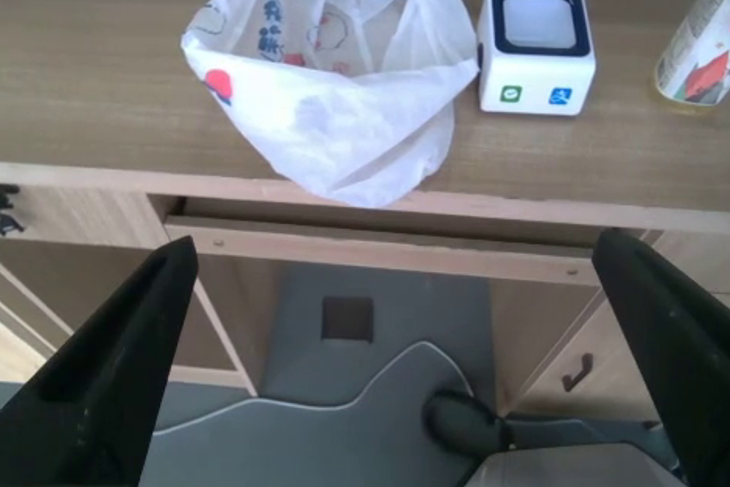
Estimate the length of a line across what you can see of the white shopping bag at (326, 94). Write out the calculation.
Physical span ≈ 20.5 cm
Edge pixels: (215, 94), (455, 94)
Apparent span = 455 - 215 = 240 px
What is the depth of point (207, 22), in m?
0.415
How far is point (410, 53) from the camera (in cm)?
53.9
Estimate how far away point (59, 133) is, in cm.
49.0
